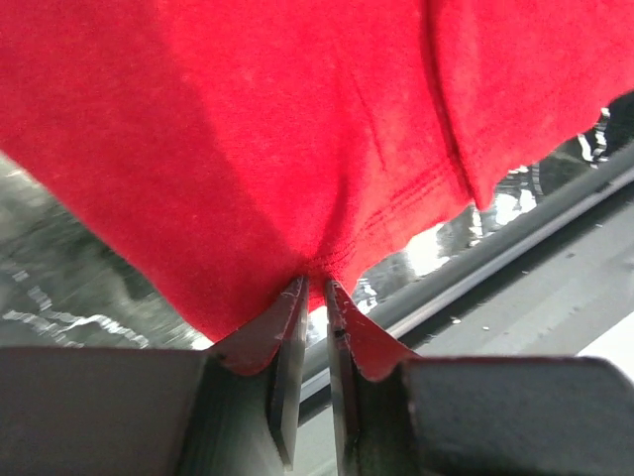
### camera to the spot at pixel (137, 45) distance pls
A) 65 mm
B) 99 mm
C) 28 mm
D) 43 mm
B

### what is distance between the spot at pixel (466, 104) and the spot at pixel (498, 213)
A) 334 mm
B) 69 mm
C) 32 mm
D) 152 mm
B

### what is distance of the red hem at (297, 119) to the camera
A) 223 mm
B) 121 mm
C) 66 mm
B

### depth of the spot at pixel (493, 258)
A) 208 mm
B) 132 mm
A

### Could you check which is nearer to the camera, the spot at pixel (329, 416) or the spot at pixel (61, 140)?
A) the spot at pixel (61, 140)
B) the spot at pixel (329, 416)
A

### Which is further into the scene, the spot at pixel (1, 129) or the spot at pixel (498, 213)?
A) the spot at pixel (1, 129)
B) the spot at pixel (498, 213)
B

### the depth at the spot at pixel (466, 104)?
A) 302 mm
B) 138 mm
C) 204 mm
B

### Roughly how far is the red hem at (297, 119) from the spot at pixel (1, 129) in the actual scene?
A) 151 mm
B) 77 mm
B

